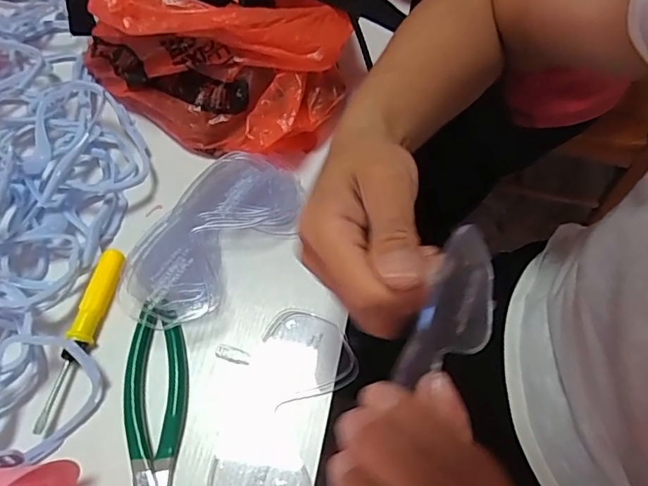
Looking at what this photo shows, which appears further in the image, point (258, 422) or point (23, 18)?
point (23, 18)

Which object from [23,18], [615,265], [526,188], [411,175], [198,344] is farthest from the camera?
[526,188]

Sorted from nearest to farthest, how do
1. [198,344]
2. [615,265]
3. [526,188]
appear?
[615,265], [198,344], [526,188]

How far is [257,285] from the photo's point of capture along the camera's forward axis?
391 mm

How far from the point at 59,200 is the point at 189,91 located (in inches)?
5.36

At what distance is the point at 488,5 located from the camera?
347 millimetres

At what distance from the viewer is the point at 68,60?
500mm

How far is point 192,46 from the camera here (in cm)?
41.4

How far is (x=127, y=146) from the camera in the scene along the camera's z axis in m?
0.441

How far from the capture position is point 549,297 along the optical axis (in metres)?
0.430

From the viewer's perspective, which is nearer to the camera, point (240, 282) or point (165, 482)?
point (165, 482)

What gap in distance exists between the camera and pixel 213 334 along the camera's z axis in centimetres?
37.0

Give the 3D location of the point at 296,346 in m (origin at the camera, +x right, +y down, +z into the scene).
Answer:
(-0.019, 0.074, 0.367)

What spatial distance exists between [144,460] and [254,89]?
28.0 cm

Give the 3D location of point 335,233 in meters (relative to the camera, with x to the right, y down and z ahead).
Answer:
(0.005, -0.004, 0.227)

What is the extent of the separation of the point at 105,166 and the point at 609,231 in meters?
0.378

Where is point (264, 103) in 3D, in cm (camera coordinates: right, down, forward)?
(-4.7, -11.1, 41.0)

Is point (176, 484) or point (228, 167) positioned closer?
point (176, 484)

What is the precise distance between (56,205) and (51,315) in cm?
8.7

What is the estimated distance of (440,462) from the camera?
15.6cm

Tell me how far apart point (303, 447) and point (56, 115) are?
34.9 centimetres

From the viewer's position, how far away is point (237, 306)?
0.382m

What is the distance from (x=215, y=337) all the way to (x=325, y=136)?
0.195 metres
